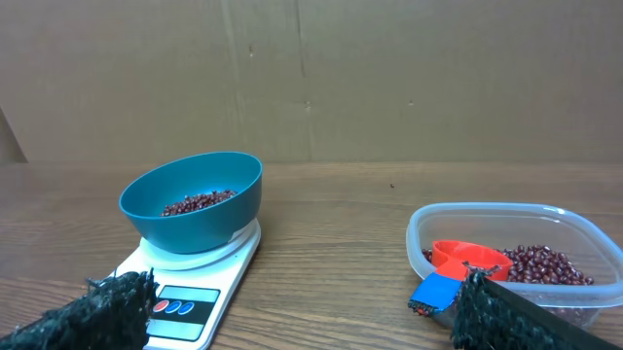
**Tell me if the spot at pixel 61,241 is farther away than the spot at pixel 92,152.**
No.

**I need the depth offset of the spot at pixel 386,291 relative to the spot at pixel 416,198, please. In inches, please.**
About -6.1 in.

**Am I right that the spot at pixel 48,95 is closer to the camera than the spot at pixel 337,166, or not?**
No.

